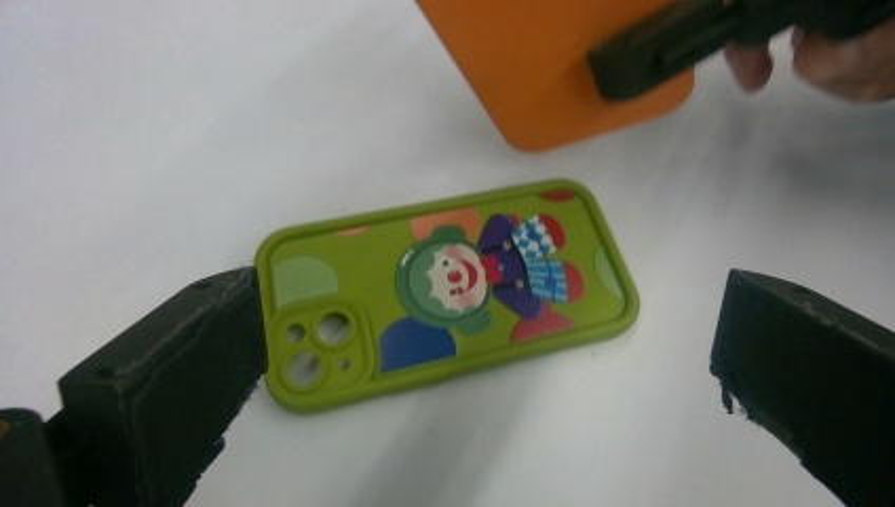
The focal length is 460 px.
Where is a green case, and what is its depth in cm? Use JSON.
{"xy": [423, 292], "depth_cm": 18.5}
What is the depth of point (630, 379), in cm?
18.7
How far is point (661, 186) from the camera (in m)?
0.229
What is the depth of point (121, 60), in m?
0.242
